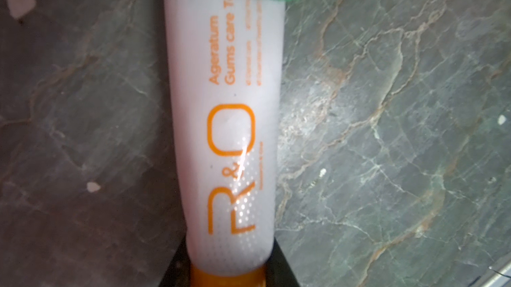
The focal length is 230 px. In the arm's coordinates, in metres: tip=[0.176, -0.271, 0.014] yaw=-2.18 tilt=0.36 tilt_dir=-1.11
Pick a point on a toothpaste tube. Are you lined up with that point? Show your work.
Toothpaste tube: pixel (225, 123)
Going straight down, the gripper lands at: (227, 242)
Gap right in the picture ≈ -0.004 m
Gap up in the picture ≈ 0.052 m
Picture right, in the arm's axes = (cos(yaw), sin(yaw)) = (cos(-2.18), sin(-2.18)) = (-0.572, -0.820)
Picture up, in the arm's axes = (-sin(yaw), cos(yaw)) = (0.820, -0.572)
Move = gap right * picture right + gap up * picture up = -0.004 * (-0.572, -0.820) + 0.052 * (0.820, -0.572) = (0.045, -0.026) m
Target = tip + move = (0.176, -0.271) + (0.045, -0.026) = (0.221, -0.297) m
Distance to move = sqrt(0.045^2 + (-0.026)^2) = 0.052 m
Lined up (within 0.02 m)? 0.052 >= 0.02, so no
